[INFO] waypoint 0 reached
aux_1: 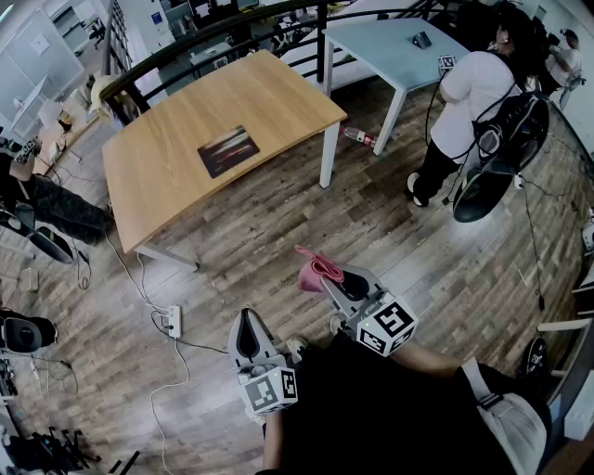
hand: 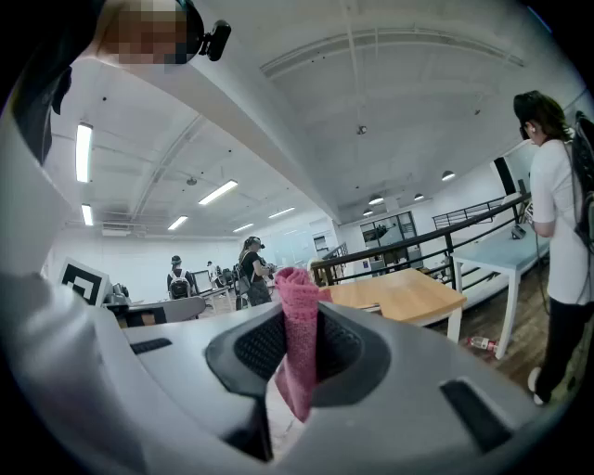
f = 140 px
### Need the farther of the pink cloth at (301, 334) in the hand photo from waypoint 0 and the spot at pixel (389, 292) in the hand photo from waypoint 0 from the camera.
the spot at pixel (389, 292) in the hand photo from waypoint 0

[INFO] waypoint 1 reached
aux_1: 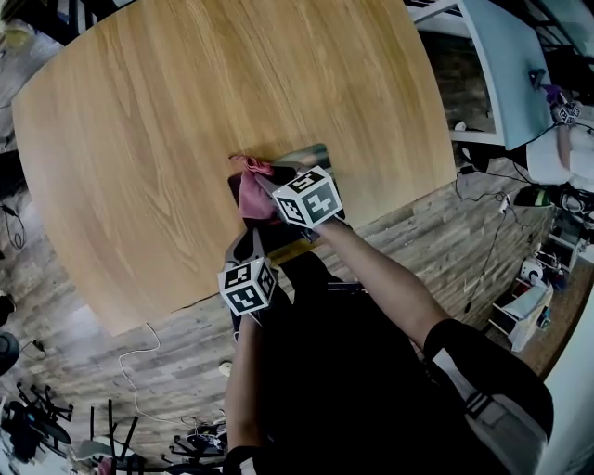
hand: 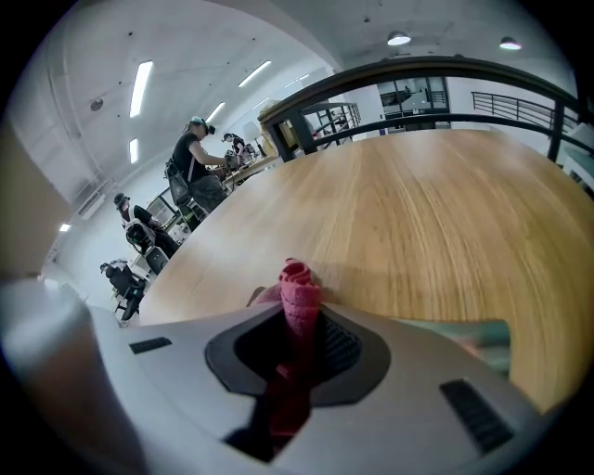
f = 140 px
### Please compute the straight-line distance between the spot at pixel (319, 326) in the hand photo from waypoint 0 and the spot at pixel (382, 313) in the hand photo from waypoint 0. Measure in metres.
0.770 meters

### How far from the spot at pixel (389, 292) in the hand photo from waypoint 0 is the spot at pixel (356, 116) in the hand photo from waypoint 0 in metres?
3.282 meters

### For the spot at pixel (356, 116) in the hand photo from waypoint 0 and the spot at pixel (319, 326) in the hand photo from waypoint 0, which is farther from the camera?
the spot at pixel (356, 116) in the hand photo from waypoint 0

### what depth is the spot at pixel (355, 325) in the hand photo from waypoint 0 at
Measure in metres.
0.067 meters

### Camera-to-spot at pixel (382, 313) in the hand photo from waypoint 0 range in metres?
0.616 meters

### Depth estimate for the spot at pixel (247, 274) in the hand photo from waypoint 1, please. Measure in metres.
0.185 meters

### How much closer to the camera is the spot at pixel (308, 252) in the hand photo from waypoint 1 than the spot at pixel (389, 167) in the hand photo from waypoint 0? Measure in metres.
4.268 meters

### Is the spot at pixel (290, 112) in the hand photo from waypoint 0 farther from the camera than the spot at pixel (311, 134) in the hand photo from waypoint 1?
yep

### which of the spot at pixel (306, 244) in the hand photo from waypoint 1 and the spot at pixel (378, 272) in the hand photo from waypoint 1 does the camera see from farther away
the spot at pixel (306, 244) in the hand photo from waypoint 1

